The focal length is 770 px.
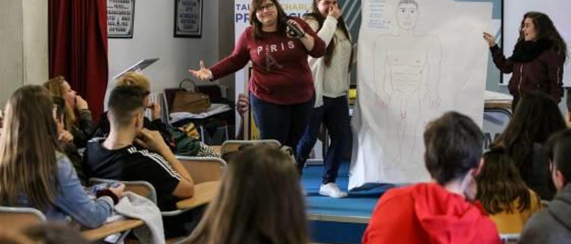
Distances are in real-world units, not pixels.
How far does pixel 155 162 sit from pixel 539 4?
15.9 feet

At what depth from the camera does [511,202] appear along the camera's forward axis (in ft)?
9.00

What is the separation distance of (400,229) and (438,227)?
11 centimetres

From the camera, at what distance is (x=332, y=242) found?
4.84 meters

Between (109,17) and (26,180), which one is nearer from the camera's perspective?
(26,180)

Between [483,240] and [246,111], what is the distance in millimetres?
5305

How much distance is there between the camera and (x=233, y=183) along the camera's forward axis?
1.62 meters

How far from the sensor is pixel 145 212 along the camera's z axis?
296 cm

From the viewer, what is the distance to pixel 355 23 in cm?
762

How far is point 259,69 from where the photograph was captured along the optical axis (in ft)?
16.1

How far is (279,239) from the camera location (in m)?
1.57

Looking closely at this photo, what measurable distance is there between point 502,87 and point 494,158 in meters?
4.66

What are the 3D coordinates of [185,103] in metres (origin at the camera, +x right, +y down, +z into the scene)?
(-0.96, -0.17, 7.49)

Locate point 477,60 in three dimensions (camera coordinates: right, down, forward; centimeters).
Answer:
(124, -39, 497)

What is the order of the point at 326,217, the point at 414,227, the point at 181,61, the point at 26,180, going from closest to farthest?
1. the point at 414,227
2. the point at 26,180
3. the point at 326,217
4. the point at 181,61

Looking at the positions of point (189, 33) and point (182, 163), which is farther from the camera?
point (189, 33)

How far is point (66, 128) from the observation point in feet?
13.9

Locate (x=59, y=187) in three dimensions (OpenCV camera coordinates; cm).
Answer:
(-81, 23, 278)

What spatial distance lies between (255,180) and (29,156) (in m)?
1.41

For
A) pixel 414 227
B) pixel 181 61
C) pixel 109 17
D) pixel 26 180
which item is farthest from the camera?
pixel 181 61

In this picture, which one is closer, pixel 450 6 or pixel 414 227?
pixel 414 227

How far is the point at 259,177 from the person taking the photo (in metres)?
1.60

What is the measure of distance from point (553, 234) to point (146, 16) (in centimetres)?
579
